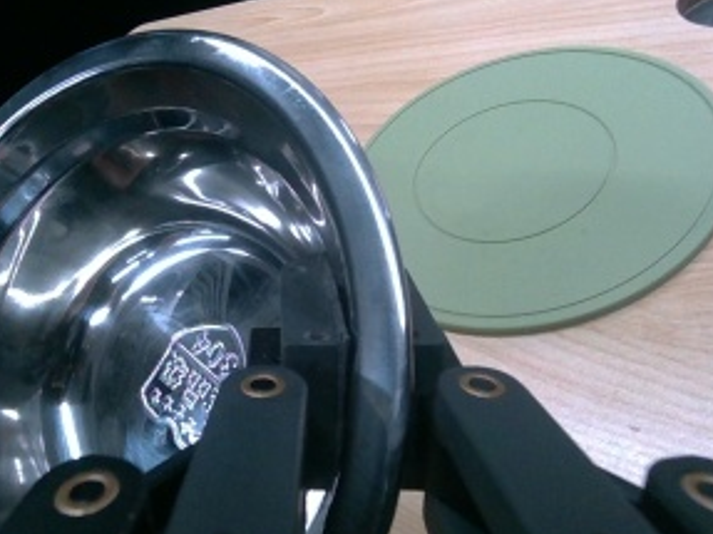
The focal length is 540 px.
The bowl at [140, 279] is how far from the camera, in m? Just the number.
0.143
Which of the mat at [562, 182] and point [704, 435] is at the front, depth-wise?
point [704, 435]
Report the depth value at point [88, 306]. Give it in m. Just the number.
0.144
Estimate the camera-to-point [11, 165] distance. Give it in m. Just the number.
0.125
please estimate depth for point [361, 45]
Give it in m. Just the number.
0.363
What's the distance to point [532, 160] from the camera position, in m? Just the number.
0.246
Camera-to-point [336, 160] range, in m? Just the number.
0.082
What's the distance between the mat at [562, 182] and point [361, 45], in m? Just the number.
0.190
